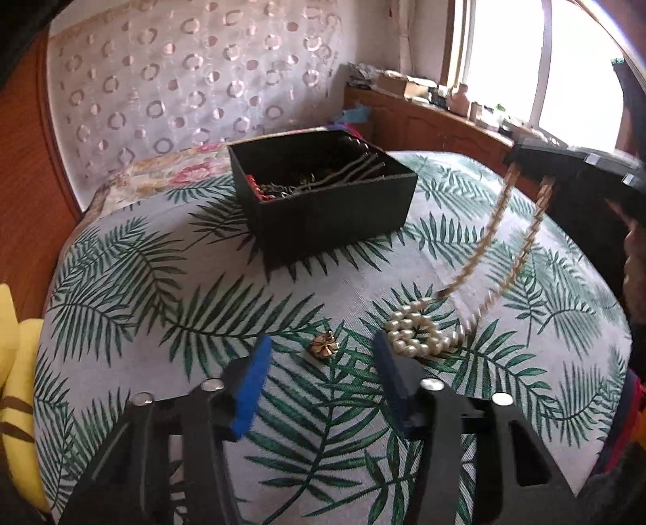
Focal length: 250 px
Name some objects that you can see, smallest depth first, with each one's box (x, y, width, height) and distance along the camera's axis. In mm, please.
black box: [229, 131, 188, 138], 158 mm
pink vase: [447, 84, 24, 33], 1158 mm
cardboard box: [375, 74, 53, 24], 1294 mm
wooden cabinet: [344, 88, 195, 112], 1449 mm

